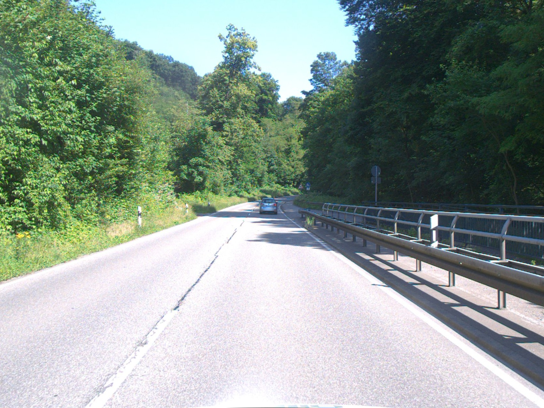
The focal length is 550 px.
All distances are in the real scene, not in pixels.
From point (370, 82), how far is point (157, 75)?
19.2 meters

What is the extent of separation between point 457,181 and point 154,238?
655 inches

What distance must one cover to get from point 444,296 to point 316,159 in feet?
236

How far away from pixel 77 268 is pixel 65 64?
8.59m

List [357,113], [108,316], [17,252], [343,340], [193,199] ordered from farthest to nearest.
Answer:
[193,199], [357,113], [17,252], [108,316], [343,340]

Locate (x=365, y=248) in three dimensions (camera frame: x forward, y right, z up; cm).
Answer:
(1652, 281, -128)

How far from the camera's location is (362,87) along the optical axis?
4261 centimetres

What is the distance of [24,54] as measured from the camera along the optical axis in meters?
14.6

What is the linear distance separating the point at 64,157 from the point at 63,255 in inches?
228

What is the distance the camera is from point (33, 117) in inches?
571

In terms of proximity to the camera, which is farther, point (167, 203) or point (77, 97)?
point (167, 203)

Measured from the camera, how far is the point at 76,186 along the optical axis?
19.0m

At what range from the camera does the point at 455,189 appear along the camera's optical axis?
105 feet

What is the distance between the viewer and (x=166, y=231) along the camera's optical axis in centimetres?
2539

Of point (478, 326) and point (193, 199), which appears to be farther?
point (193, 199)

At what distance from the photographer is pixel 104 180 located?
2238 centimetres

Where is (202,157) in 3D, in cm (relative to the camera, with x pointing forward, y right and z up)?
(6238, -796, 506)

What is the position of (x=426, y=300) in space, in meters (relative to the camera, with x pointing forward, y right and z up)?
(8.21, 2.31, -1.37)

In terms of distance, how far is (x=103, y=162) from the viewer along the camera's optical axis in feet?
71.0

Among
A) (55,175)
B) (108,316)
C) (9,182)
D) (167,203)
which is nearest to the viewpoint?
(108,316)

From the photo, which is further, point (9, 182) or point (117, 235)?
point (117, 235)

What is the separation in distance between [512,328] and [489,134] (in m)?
20.2

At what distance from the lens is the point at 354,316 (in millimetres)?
7474
